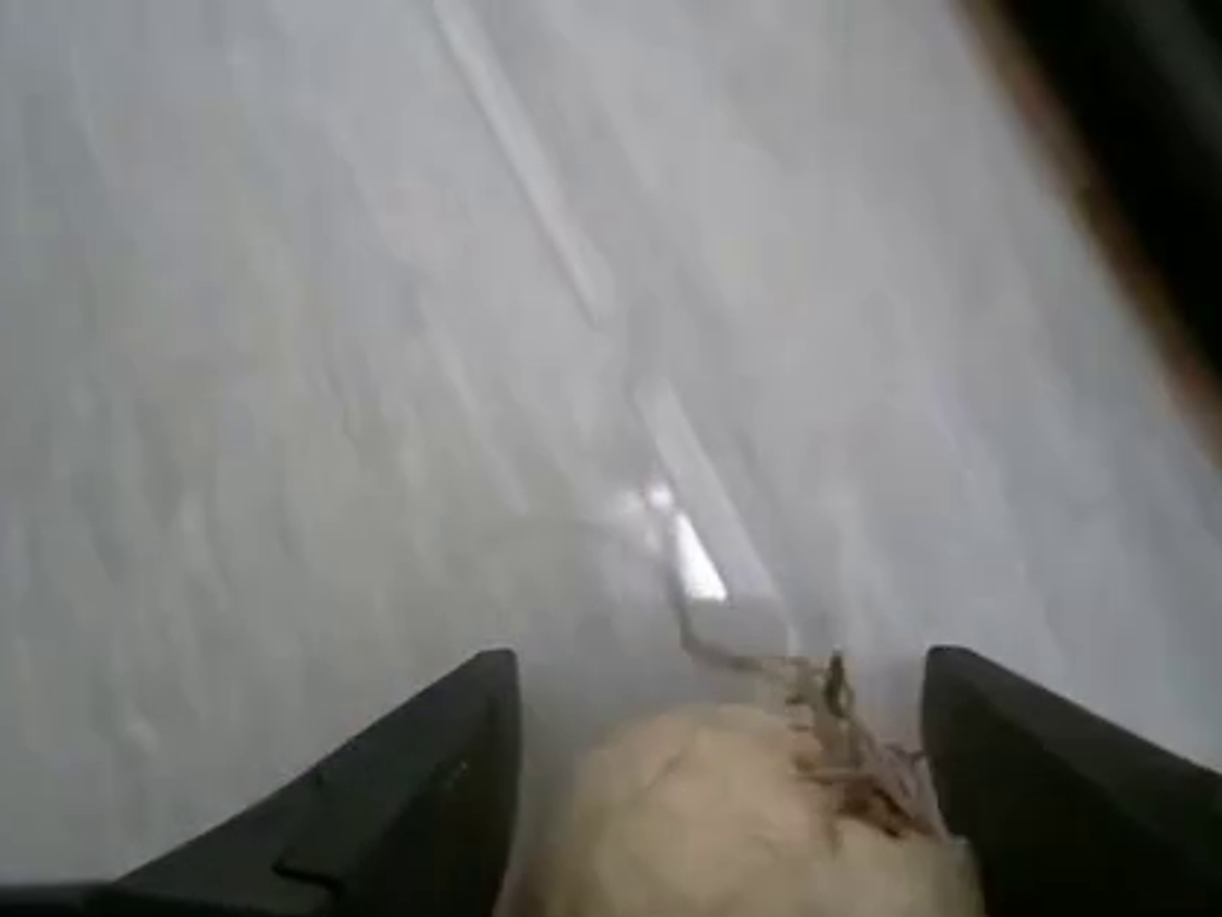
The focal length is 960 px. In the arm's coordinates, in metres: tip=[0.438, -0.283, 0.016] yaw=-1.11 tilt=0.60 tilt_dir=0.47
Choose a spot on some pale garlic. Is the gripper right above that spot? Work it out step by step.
Pale garlic: at (734, 895)
Spot straight below the gripper: (726, 696)
Error right in the image ≈ -0.002 m
Error up in the image ≈ -0.019 m
Image right, in the arm's axes = (cos(yaw), sin(yaw)) = (cos(-1.11), sin(-1.11)) = (0.445, -0.896)
Image up, in the arm's axes = (-sin(yaw), cos(yaw)) = (0.896, 0.445)
Move = error right × image right + error up × image up = -0.002 × (0.445, -0.896) + (-0.019) × (0.896, 0.445) = (-0.018, -0.007) m
New position = tip + move = (0.438, -0.283) + (-0.018, -0.007) = (0.420, -0.290) m
Length of the move = √((-0.018)² + (-0.007)²) = 0.019 m
Lined up (within 0.02 m)? 0.019 < 0.02, so yes
